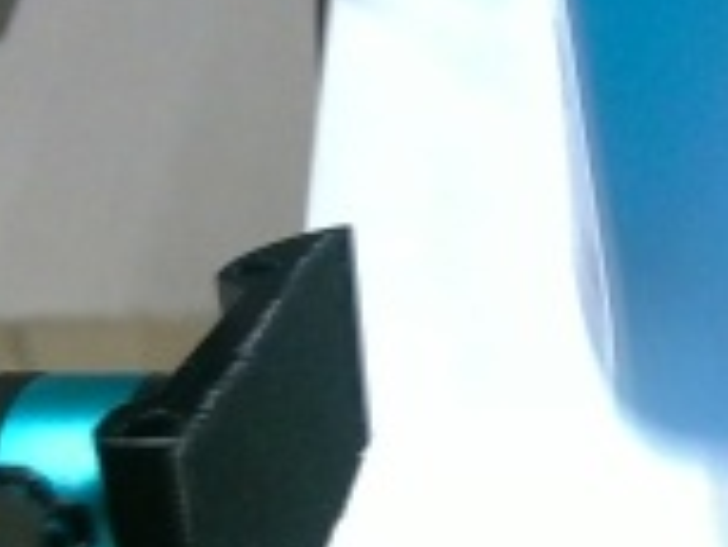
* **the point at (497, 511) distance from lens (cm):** 25.2
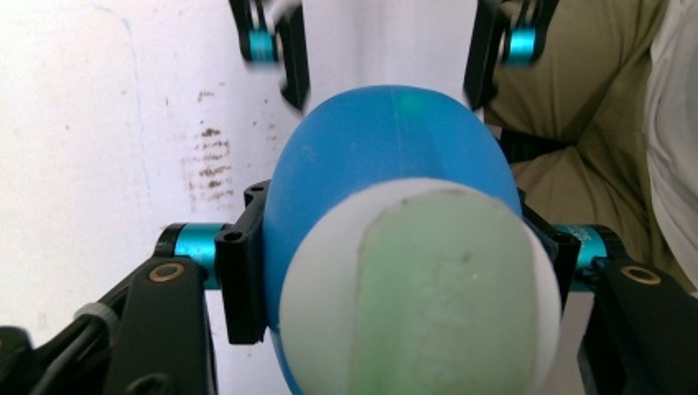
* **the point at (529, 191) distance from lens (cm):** 44.8
